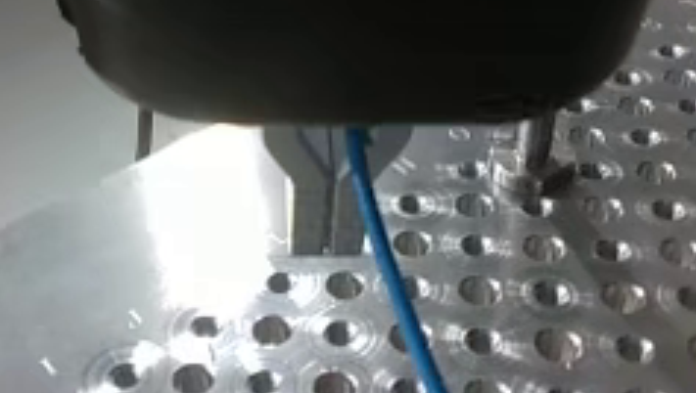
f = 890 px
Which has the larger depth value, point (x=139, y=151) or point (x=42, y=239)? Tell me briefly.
Point (x=139, y=151) sits farther back.
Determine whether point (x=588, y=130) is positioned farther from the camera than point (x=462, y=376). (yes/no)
Yes
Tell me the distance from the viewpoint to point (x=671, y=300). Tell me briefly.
Approximately 18.9 cm.
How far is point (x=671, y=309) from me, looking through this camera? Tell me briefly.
It's roughly 18.7 cm from the lens.
